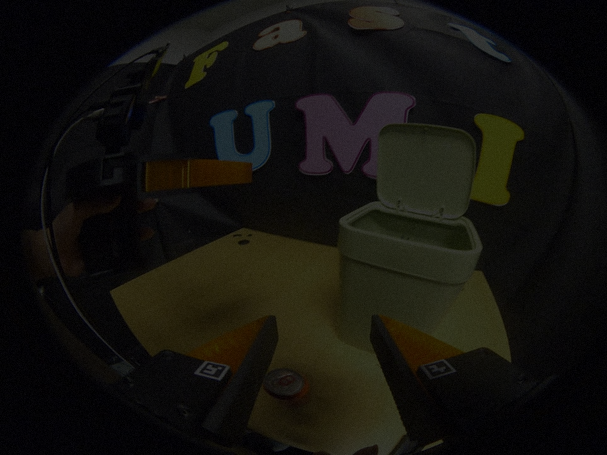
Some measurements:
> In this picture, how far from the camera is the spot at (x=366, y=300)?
Approximately 29.1 cm.
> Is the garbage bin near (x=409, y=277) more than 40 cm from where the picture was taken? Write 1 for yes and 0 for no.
0
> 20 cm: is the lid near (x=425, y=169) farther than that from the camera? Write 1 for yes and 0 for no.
1
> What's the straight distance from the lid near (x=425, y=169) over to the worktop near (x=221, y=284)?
Somewhere around 65.6 cm.
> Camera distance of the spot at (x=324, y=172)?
62.4 cm.
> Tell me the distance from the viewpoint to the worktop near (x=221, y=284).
Roughly 59.1 cm from the viewpoint.
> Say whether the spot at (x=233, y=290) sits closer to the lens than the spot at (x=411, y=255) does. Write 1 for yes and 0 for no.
0
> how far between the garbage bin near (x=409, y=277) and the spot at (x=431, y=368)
Around 19.7 cm, point to point.
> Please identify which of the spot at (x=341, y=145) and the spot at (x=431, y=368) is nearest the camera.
Pretty sure it's the spot at (x=431, y=368).
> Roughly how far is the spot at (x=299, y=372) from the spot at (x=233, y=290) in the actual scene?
Roughly 34.6 cm in a straight line.
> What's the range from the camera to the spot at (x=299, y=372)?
Somewhere near 29.6 cm.
